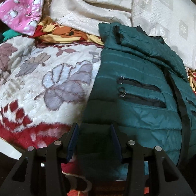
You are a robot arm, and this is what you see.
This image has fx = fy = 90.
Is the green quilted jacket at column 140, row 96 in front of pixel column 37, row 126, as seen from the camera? no
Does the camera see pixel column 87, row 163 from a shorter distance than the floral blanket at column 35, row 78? yes
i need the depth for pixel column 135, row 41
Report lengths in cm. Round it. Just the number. 25
